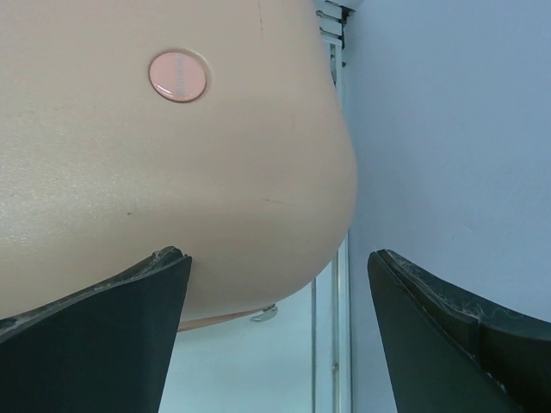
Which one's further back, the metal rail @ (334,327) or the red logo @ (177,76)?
The metal rail.

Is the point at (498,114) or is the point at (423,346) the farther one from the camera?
The point at (498,114).

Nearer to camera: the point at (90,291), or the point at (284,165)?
The point at (90,291).

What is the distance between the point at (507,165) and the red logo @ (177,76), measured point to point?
26.2 cm.

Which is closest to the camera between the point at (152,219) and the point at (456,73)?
The point at (152,219).

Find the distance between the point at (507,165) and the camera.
29.2 cm.

